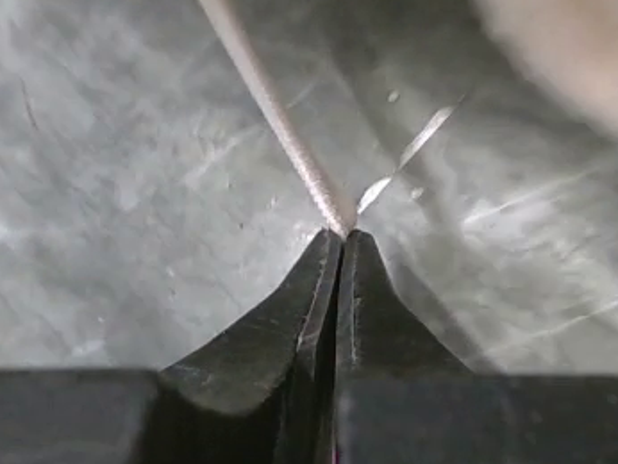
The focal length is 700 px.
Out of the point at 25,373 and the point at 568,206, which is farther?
the point at 568,206

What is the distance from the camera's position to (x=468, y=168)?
0.532ft

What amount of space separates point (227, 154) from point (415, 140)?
0.052m

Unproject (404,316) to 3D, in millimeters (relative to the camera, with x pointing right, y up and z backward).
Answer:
(13, -12, -99)

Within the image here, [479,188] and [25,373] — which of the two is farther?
[479,188]

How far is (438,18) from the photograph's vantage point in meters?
0.168

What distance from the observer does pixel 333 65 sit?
179mm

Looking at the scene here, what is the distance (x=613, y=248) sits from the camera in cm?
14.8

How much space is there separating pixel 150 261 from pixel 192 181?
0.025 meters

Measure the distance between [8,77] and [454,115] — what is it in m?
0.146

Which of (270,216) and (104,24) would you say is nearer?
(270,216)

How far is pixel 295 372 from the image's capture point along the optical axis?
80mm

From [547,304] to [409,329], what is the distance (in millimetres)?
71

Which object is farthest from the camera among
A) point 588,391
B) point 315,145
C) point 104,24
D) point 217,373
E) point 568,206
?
point 104,24

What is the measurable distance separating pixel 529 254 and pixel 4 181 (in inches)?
6.31

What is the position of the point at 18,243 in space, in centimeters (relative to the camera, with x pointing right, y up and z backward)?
(-8.7, -0.3, -21.9)

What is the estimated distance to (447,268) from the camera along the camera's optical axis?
16.3 cm

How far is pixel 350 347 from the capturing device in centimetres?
8.8

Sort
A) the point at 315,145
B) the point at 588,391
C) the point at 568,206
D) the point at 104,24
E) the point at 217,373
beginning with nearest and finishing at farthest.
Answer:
the point at 588,391
the point at 217,373
the point at 568,206
the point at 315,145
the point at 104,24

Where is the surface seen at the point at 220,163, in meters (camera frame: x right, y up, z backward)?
(-0.024, 0.019, -0.191)

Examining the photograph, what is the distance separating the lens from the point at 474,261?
160 millimetres

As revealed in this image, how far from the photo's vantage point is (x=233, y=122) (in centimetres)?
19.1

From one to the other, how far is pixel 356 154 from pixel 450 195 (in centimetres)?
2.6
